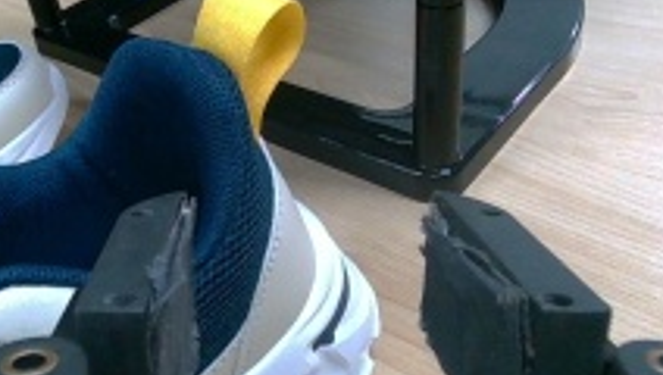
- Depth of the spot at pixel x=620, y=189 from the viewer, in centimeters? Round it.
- ~26 centimeters.
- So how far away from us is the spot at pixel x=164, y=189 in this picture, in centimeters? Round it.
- ~17 centimeters.
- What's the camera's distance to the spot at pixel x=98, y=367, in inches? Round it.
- ~3 inches.
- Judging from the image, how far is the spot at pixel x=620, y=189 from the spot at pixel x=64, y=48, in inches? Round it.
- ~11 inches.
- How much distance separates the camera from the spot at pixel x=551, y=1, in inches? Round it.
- ~14 inches.
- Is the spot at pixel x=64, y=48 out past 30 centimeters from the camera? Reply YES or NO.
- YES.
